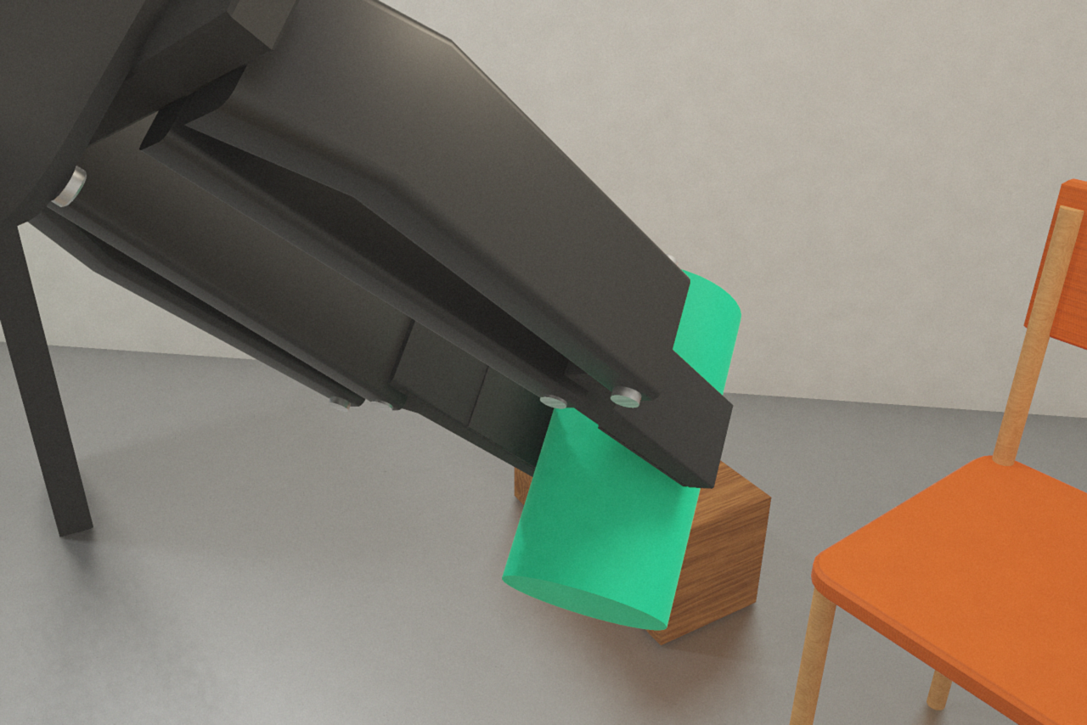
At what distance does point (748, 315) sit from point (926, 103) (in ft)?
2.016

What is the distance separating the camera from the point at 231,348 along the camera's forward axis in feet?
8.350

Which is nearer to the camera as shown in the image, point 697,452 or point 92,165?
point 92,165

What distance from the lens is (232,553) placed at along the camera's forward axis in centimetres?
182.0

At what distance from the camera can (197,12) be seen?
0.103 m

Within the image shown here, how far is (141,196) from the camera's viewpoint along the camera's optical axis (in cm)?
14.6

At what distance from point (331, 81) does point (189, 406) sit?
2377 mm

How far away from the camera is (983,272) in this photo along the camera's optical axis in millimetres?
2193

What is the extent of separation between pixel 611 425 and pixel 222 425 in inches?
87.38

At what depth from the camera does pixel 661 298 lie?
14.5 cm

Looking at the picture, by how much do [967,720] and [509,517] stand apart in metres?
0.897

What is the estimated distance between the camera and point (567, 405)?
15.5 cm

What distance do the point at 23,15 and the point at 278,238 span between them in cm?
6.7

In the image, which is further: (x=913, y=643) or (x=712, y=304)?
(x=913, y=643)

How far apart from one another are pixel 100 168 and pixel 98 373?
257.7 centimetres

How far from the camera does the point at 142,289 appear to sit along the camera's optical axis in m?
0.168

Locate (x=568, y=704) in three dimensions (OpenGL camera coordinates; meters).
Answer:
(0.040, -0.542, -1.498)

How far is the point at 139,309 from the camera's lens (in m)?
2.526

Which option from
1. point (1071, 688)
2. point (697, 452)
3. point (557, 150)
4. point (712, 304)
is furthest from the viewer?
point (1071, 688)

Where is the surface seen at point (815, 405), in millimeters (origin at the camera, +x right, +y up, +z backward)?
(681, -107, -2364)

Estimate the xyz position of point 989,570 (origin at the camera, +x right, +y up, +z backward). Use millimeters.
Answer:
(514, -240, -1089)

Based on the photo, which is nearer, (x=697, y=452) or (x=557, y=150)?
(x=557, y=150)

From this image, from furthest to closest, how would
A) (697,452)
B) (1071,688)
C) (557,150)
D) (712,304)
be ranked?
(1071,688)
(712,304)
(697,452)
(557,150)
